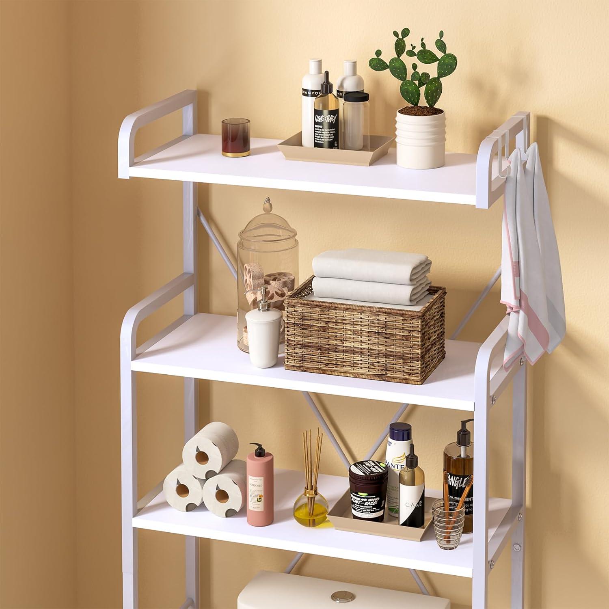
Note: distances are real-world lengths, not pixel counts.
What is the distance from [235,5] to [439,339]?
89 cm

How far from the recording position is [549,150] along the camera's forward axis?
13.0ft

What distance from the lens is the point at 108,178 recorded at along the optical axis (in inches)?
179

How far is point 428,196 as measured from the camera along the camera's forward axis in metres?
3.44

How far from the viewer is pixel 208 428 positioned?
4.17 meters

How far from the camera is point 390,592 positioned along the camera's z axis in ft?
14.3

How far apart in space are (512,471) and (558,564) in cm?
27

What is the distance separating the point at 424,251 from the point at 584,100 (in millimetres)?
532

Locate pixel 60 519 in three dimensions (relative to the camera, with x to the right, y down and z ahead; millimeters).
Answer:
(-607, 534, 4851)

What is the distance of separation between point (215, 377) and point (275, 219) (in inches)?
18.9

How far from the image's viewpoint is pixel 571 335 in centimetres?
409

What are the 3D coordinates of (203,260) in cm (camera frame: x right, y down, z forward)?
(-23, -10, 452)

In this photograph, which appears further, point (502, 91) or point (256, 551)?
point (256, 551)

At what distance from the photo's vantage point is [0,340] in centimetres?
427

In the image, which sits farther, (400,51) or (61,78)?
(61,78)

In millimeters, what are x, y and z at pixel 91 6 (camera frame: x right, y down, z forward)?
(-479, -670, 4387)

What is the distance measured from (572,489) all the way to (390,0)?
1123mm

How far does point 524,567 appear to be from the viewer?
171 inches

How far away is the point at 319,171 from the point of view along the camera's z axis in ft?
12.2

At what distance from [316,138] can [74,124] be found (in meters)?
0.92
